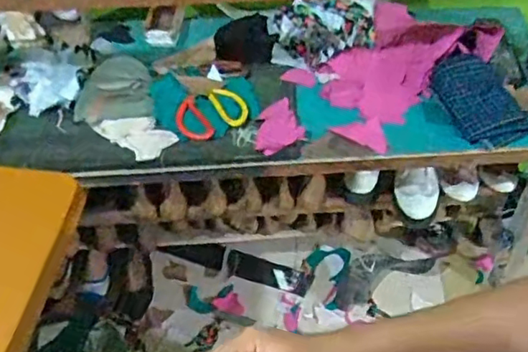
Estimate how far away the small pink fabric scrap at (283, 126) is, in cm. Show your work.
Edges: (255, 149), (301, 126)
True size ≈ 9.3 cm
Apparent size = sqrt((301 - 255)^2 + (149 - 126)^2) = 51 px
Focal length ≈ 560 px
Distance from the camera = focal length * true size / apparent size = 560 * 9.3 / 51 = 102.1 cm
